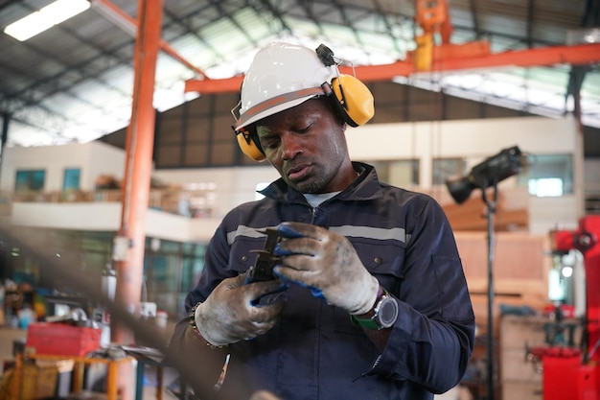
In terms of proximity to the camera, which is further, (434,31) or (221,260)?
(434,31)

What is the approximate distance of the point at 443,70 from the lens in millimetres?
8875

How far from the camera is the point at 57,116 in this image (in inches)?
666

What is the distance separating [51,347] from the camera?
4598 millimetres

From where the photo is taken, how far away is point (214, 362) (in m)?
1.23

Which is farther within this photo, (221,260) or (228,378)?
(221,260)

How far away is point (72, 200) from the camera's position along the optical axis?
12766mm

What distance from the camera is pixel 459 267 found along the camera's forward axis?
125 cm

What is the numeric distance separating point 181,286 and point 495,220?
1156 centimetres

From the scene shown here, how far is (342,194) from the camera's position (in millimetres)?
1339

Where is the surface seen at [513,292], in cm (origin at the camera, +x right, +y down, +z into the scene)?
(248, 107, 630)

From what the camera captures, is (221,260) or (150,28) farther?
(150,28)

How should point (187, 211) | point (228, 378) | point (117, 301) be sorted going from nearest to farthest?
point (117, 301) → point (228, 378) → point (187, 211)

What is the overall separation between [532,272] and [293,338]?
5.80 metres

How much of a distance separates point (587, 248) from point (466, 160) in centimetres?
962

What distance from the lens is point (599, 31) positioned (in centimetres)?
718

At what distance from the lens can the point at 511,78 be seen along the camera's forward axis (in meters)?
14.7

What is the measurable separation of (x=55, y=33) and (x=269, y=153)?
1326cm

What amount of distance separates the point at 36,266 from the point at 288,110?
0.91 m

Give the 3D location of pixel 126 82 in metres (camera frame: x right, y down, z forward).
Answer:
(-5.16, -3.49, 16.06)

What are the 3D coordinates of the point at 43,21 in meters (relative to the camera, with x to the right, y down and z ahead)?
(-5.08, -3.53, 10.74)

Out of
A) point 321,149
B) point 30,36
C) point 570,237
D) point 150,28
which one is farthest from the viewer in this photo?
point 30,36

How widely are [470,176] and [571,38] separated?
5.52 meters
